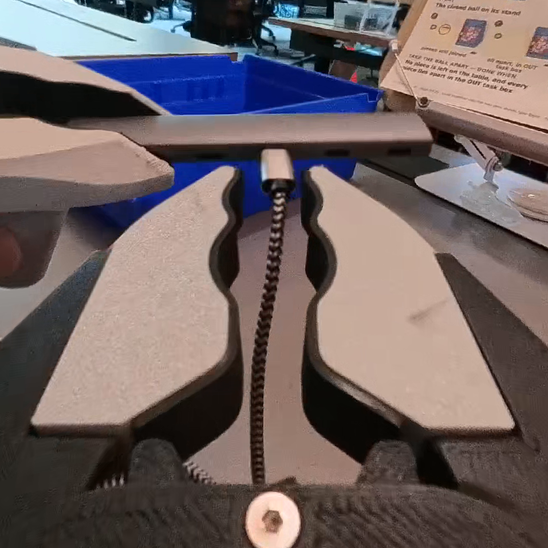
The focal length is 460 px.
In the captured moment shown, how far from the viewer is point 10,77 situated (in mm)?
141

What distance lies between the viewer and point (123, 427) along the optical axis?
6.7 cm

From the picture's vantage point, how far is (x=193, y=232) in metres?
0.100

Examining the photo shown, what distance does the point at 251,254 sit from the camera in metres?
0.364

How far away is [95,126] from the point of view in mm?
147

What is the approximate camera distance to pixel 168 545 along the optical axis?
5.4 centimetres

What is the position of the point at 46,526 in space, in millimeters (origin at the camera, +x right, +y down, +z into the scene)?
(-25, 26, 55)

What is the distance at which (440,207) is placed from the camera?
1.563 feet

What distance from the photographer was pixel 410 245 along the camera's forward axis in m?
0.097

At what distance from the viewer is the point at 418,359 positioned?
7.6 cm
